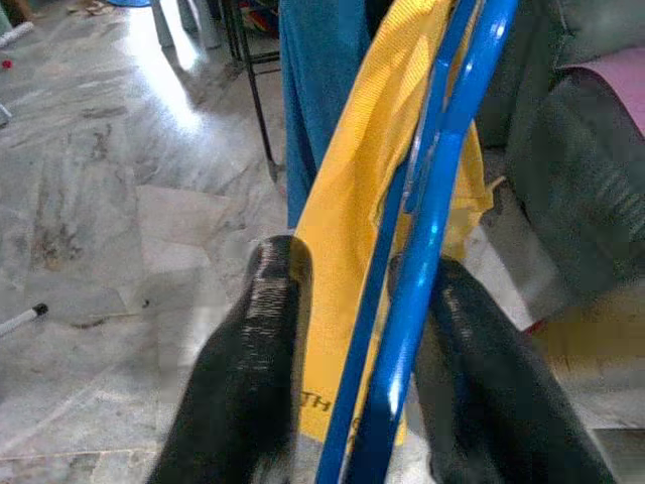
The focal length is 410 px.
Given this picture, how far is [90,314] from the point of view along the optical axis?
3.151 feet

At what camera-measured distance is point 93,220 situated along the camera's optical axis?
3.836 ft

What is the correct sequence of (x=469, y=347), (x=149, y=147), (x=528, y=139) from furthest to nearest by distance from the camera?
(x=149, y=147), (x=528, y=139), (x=469, y=347)

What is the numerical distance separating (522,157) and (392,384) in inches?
42.42

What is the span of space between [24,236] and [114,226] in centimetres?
24.7

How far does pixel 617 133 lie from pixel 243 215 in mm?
877

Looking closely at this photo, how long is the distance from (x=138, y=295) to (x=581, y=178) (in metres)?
0.990

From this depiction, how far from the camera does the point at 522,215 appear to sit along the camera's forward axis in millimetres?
1134

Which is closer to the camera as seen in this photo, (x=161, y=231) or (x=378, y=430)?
(x=378, y=430)

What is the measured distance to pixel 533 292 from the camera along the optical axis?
0.961 meters

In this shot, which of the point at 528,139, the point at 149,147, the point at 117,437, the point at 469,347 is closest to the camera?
the point at 469,347

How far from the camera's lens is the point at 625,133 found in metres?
0.654

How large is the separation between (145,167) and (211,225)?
1.239ft

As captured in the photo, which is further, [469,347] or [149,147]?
[149,147]

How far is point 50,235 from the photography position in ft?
3.721

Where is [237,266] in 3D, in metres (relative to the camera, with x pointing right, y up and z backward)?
(-0.225, -0.062, -1.041)

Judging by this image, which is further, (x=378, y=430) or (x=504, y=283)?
(x=504, y=283)

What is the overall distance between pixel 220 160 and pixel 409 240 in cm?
133.7

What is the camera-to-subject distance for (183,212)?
46.46 inches

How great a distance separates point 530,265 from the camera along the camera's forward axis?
1018 mm

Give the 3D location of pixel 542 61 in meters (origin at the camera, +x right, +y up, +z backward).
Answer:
(0.448, 0.375, -0.834)

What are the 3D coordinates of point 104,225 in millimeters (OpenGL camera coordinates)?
(-628, 49, -1152)

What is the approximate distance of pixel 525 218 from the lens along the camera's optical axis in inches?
44.32
